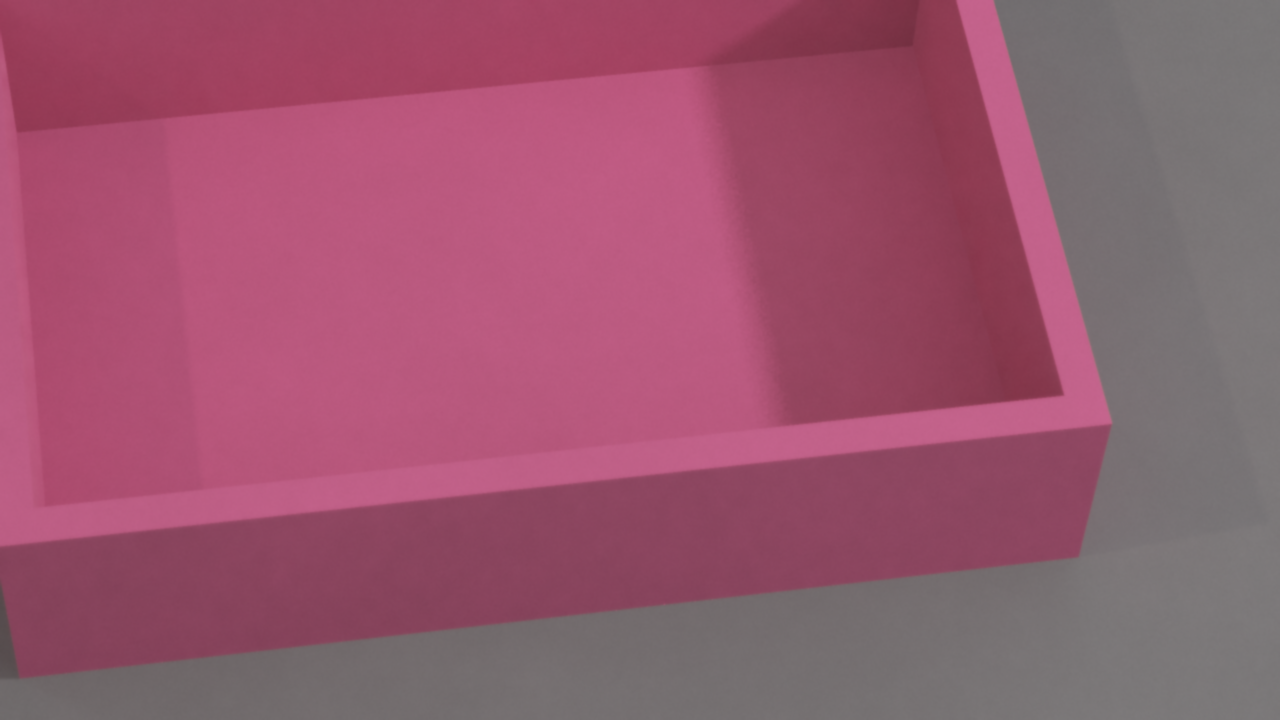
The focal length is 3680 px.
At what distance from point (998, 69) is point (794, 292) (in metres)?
0.047

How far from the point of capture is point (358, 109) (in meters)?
0.582

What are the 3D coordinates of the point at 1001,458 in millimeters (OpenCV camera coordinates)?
(51, 14, 516)

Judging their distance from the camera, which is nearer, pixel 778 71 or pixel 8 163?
pixel 8 163

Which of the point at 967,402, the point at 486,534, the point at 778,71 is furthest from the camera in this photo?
the point at 778,71

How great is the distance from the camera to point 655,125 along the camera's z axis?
58.2cm

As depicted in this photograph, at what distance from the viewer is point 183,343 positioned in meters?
0.554

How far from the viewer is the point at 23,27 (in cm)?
55.7

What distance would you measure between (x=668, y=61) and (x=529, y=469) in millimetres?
105

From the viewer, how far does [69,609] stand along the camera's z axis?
1.673 feet

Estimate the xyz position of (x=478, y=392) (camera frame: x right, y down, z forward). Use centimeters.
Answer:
(-2.4, 0.5, 55.1)

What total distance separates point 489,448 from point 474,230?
0.134 ft

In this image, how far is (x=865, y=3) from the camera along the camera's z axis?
0.583 metres

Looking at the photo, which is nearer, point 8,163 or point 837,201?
point 8,163

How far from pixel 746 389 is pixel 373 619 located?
0.227 ft

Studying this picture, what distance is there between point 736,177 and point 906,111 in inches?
1.21

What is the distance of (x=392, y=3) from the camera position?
566 millimetres

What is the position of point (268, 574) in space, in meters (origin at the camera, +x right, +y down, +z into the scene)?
(-0.052, 0.030, 0.511)

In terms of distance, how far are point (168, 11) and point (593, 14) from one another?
66mm

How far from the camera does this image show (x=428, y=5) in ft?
1.861

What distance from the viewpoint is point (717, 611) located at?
533 mm

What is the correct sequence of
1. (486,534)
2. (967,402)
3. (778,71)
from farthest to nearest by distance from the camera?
(778,71) → (967,402) → (486,534)
